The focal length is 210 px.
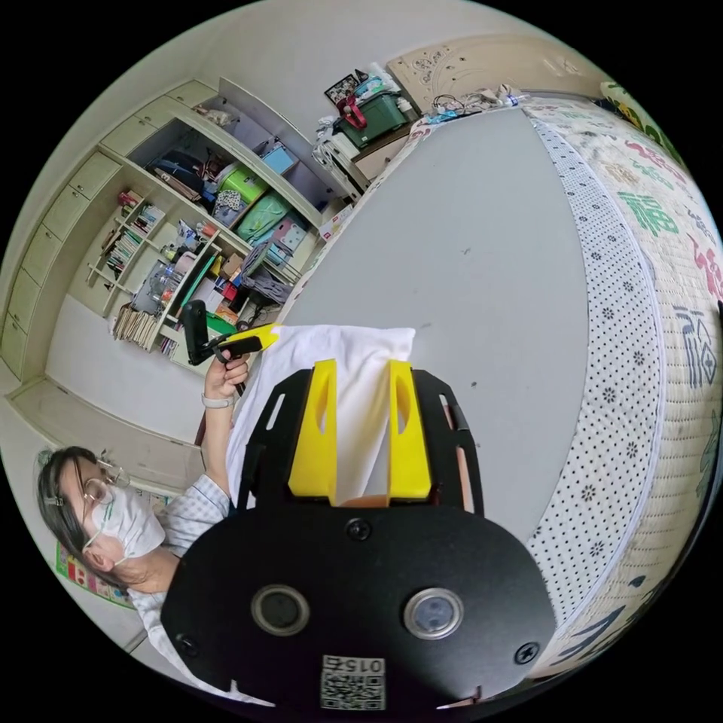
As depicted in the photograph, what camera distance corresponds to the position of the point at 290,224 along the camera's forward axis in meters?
2.350

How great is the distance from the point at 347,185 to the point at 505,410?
266.6 centimetres

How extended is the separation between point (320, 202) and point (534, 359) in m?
3.542

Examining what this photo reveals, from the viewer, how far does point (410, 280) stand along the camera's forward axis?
308 mm

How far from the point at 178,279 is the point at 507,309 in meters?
2.669

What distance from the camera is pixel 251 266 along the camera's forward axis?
66.28 inches

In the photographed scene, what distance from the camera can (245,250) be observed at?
6.635 ft

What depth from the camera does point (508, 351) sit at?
183 millimetres

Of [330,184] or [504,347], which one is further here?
[330,184]

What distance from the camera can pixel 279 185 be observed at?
182.5 cm

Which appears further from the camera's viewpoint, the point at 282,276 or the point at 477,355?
the point at 282,276

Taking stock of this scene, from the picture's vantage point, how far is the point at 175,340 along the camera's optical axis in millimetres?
1725

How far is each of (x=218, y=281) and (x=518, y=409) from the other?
3.012 metres

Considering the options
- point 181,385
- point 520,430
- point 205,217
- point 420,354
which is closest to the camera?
point 520,430

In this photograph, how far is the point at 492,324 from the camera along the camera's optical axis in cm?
20.3

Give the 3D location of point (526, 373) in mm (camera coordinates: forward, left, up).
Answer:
(164, -159, -7)

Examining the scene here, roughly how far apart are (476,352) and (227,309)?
110.16 inches

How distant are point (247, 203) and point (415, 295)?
287.1 centimetres

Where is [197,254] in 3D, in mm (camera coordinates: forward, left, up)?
(1804, 1843, 1289)

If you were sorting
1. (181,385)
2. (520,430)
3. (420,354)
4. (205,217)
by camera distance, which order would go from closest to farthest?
1. (520,430)
2. (420,354)
3. (205,217)
4. (181,385)

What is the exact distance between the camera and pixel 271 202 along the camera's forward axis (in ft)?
6.659

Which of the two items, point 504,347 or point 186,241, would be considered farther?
point 186,241

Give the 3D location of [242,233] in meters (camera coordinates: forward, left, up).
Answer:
(2.011, 1.380, 1.594)
